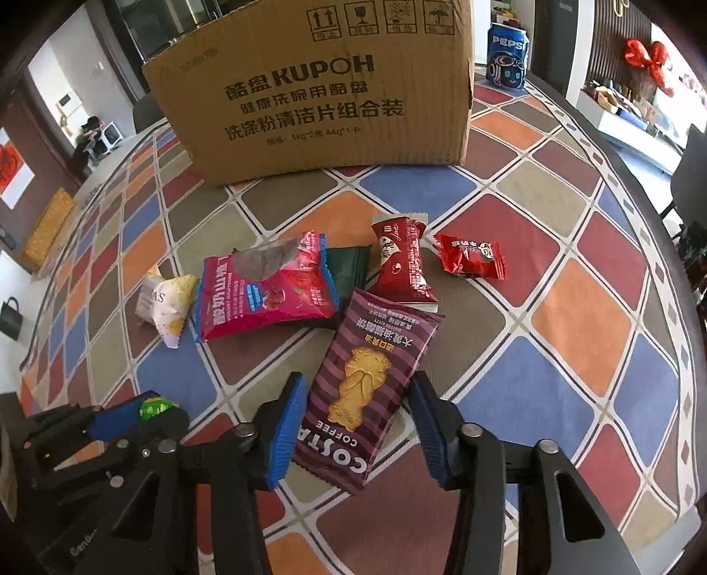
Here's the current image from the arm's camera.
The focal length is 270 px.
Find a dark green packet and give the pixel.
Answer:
(x=349, y=268)
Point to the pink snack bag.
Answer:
(x=265, y=288)
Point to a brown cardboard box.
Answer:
(x=318, y=93)
